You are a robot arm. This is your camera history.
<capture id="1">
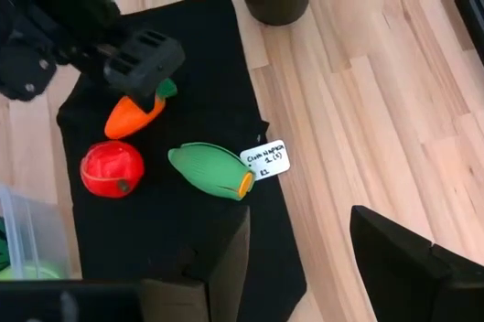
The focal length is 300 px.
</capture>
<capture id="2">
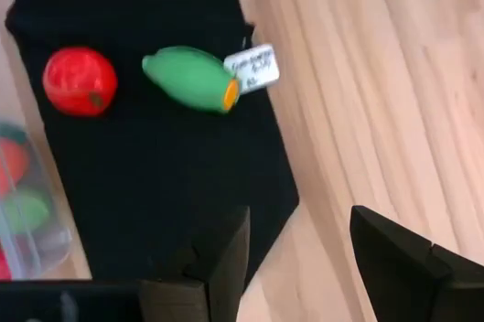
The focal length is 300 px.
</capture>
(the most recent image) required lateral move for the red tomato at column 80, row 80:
left
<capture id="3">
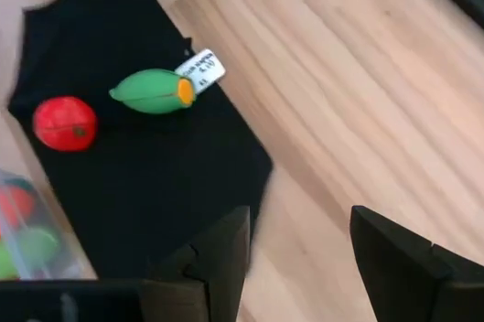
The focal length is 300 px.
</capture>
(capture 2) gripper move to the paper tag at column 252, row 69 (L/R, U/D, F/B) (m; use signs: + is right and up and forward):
(-0.03, 0.04, 0.22)
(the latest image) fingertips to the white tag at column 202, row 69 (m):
0.29
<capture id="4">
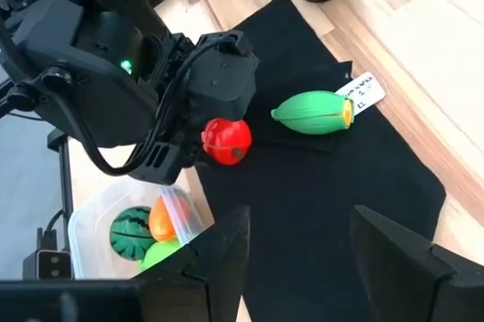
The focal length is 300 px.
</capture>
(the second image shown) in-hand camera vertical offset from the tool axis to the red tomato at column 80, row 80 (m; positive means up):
0.04
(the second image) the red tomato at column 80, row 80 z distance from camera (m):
0.26
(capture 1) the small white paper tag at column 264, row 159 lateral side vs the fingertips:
left
